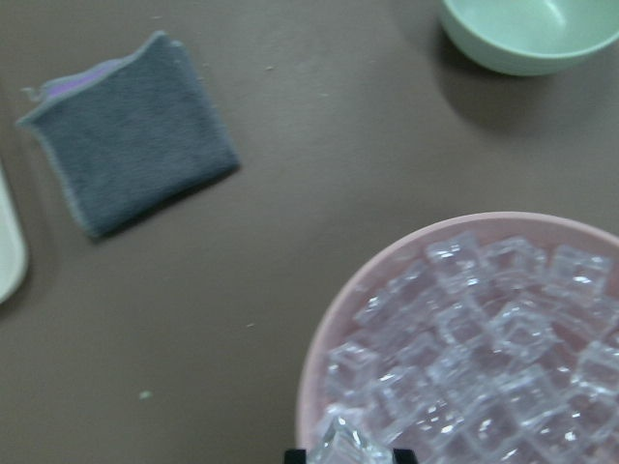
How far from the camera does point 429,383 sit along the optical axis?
24.1 centimetres

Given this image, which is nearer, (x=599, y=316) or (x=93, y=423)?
(x=599, y=316)

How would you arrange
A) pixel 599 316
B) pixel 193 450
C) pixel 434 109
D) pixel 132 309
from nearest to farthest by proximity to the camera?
pixel 599 316 < pixel 193 450 < pixel 132 309 < pixel 434 109

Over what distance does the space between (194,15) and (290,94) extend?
0.11m

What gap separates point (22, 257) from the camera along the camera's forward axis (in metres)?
0.32

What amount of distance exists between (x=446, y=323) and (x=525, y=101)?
0.19m

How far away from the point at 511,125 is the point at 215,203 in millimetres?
222

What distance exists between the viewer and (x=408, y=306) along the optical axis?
0.785ft

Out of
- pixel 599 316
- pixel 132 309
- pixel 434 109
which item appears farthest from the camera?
pixel 434 109

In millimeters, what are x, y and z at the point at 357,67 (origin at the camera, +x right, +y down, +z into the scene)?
(36, -126, 344)

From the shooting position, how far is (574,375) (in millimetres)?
230

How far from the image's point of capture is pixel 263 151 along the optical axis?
0.33 m

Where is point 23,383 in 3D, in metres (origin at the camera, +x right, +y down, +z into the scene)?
(-0.195, 0.104, 0.303)

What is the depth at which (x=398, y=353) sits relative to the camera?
24.1cm

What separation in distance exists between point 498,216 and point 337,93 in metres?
0.17

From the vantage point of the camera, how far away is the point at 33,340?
31.0 centimetres

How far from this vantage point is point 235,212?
12.69 inches

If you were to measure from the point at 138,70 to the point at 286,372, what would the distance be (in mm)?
251

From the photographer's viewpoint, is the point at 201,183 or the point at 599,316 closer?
the point at 599,316

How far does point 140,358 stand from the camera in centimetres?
30.2

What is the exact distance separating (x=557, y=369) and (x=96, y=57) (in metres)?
0.39

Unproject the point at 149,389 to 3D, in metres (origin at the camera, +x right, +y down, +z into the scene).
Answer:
(-0.107, 0.106, 0.297)
